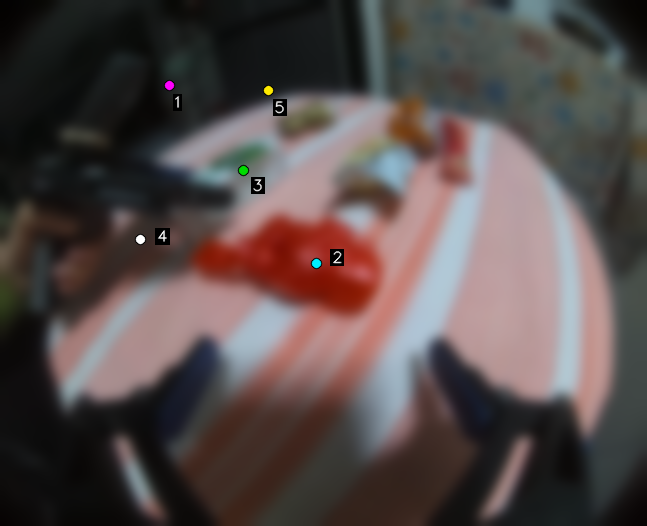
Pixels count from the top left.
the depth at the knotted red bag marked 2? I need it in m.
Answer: ~0.134 metres
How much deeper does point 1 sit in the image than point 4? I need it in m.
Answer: ~1.001 metres
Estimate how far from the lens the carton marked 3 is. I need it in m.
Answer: ~0.201 metres
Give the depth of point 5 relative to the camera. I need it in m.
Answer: ~0.984 metres
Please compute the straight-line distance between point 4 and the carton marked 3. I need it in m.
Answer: ~0.133 metres
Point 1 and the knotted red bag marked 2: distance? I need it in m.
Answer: ~2.071 metres
